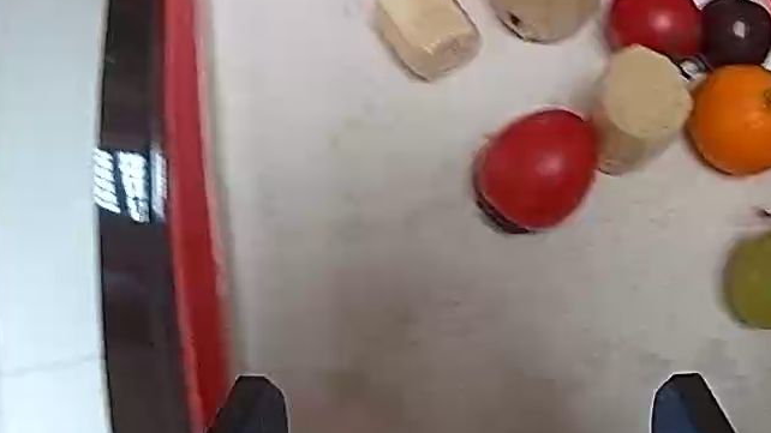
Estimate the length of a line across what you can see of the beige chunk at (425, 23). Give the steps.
Real size ≈ 2.4 cm
Edge pixels: (390, 47), (457, 2)
Apparent size = √((457 - 390)² + (47 - 2)²) = 81 px
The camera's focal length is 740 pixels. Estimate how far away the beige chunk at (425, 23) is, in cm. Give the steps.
Distance = focal length × real size / apparent size = 740 × 2.4 / 81 = 21.9 cm
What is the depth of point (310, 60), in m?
0.235
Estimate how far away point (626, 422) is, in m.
0.198
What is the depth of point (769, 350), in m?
0.207
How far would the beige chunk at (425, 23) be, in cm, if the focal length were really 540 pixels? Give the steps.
Distance = focal length × real size / apparent size = 540 × 2.4 / 81 = 16.0 cm
